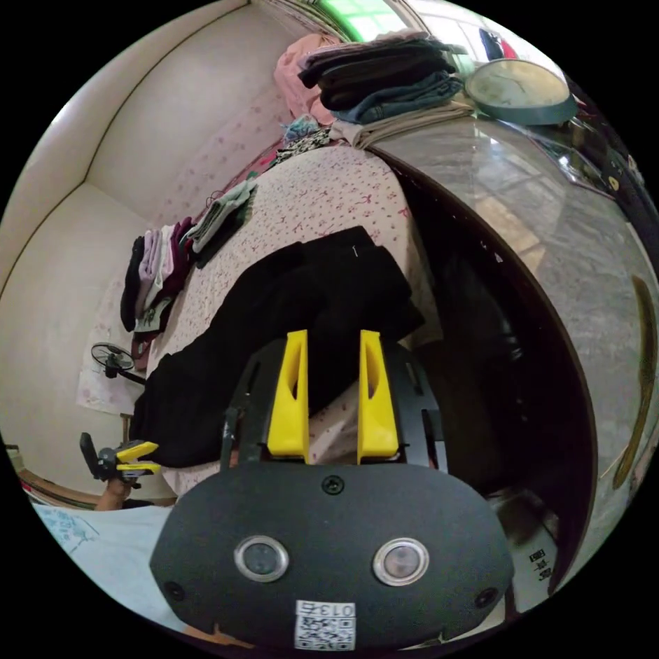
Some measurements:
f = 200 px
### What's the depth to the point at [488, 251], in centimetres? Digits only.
19.6

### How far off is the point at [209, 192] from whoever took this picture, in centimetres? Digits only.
206.4

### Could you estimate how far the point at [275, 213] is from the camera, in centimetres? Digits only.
49.2

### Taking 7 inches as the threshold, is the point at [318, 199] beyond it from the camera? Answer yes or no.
Yes

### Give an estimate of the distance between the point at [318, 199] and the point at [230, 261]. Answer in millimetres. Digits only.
319

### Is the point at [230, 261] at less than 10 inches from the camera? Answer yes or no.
No

